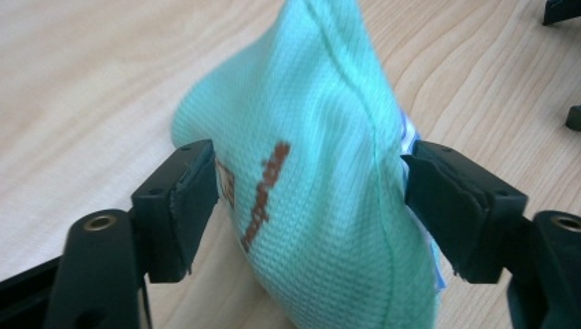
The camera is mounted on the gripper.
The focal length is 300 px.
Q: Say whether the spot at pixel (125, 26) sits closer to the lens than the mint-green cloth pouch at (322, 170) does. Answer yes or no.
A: No
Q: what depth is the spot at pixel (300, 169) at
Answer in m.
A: 0.103 meters
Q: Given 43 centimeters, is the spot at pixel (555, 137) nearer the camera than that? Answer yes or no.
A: Yes
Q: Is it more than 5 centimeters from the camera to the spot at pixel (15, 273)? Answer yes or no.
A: Yes
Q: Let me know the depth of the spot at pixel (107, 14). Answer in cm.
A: 16.0 centimeters
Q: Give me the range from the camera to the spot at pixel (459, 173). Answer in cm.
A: 7.8 centimeters
